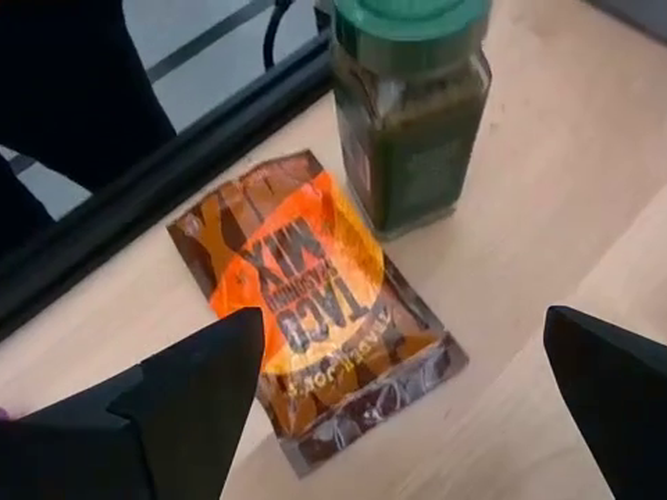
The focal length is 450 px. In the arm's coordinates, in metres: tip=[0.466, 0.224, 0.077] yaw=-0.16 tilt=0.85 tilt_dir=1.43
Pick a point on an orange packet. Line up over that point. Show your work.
Orange packet: at (325, 306)
Going straight down, the gripper lands at: (389, 393)
Offset right in the picture ~ -0.026 m
Offset up in the picture ~ 0.033 m
Picture right, in the arm's axes = (cos(yaw), sin(yaw)) = (cos(-0.16), sin(-0.16)) = (0.987, -0.159)
Picture up, in the arm's axes = (-sin(yaw), cos(yaw)) = (0.159, 0.987)
Move = offset right * picture right + offset up * picture up = -0.026 * (0.987, -0.159) + 0.033 * (0.159, 0.987) = (-0.020, 0.037) m
New position = tip + move = (0.466, 0.224) + (-0.020, 0.037) = (0.446, 0.261) m
Distance to move = sqrt((-0.020)**2 + 0.037**2) = 0.042 m
Already lined up (within 0.02 m)? 0.042 >= 0.02, so no
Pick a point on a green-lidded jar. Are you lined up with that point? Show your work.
Green-lidded jar: at (412, 113)
Going straight down, the gripper lands at: (389, 393)
Offset right in the picture ~ 0.006 m
Offset up in the picture ~ 0.064 m
Picture right, in the arm's axes = (cos(yaw), sin(yaw)) = (cos(-0.16), sin(-0.16)) = (0.987, -0.159)
Picture up, in the arm's axes = (-sin(yaw), cos(yaw)) = (0.159, 0.987)
Move = offset right * picture right + offset up * picture up = 0.006 * (0.987, -0.159) + 0.064 * (0.159, 0.987) = (0.016, 0.062) m
New position = tip + move = (0.466, 0.224) + (0.016, 0.062) = (0.482, 0.286) m
Distance to move = sqrt(0.016**2 + 0.062**2) = 0.064 m
Lined up (within 0.02 m)? 0.064 >= 0.02, so no
